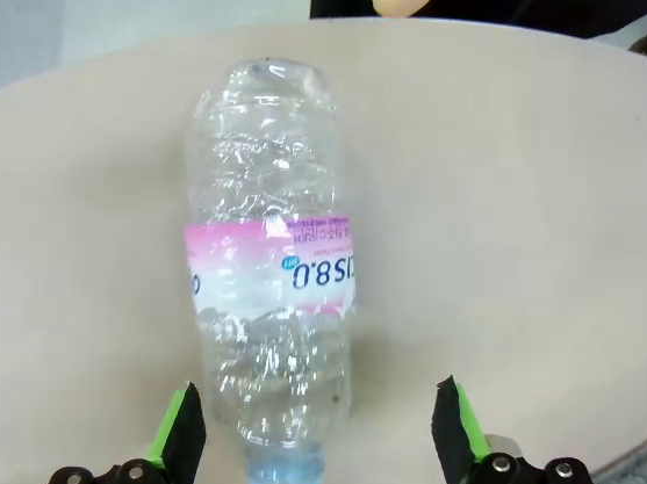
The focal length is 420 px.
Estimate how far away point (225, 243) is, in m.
0.126
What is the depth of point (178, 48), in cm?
15.9
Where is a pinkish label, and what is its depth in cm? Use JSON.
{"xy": [257, 267], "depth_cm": 12.6}
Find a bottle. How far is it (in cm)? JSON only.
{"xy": [270, 248], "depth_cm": 12.5}
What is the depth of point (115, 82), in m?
0.158
